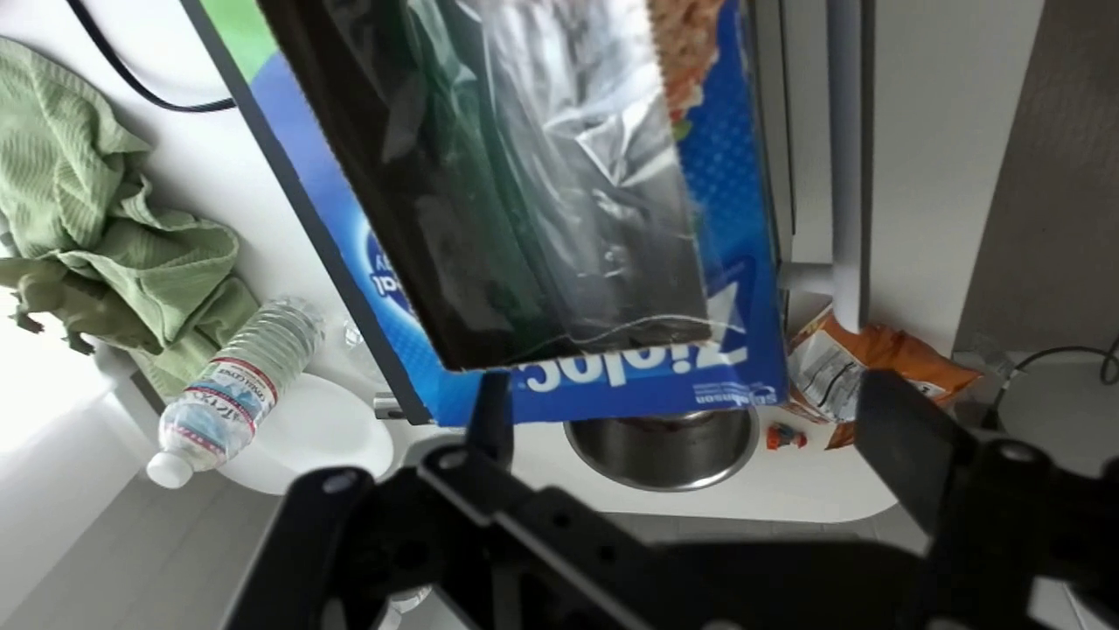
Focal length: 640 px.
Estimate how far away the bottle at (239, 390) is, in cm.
52.6
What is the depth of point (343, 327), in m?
0.601
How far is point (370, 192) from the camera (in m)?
0.188
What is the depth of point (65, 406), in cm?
63.8
